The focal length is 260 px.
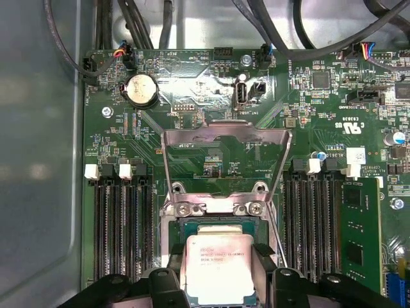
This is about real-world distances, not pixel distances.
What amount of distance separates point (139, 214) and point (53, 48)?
0.11 m

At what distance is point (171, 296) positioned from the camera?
0.09m

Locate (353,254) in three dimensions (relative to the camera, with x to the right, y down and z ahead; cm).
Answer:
(8.9, 5.8, 15.0)

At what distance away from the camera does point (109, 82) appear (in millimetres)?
172

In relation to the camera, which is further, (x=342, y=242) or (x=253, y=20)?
(x=342, y=242)

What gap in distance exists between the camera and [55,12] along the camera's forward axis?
14.3 cm

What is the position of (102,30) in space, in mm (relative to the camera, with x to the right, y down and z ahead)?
(-76, -95, 189)

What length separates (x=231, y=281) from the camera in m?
0.16

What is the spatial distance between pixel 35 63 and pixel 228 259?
0.494 feet

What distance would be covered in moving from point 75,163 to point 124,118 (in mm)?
43

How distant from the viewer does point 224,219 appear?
0.16 metres

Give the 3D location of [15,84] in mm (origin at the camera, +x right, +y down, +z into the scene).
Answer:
(-84, -32, 112)

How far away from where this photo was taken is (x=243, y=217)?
0.534 feet

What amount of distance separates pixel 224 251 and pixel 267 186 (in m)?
0.05

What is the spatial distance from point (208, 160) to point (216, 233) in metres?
0.05

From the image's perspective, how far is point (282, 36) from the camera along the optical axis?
0.19m

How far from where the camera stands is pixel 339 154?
172 mm

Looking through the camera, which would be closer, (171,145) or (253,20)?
(253,20)

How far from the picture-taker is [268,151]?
171 millimetres

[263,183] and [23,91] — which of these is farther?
[263,183]

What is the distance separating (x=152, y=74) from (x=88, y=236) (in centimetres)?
11.6
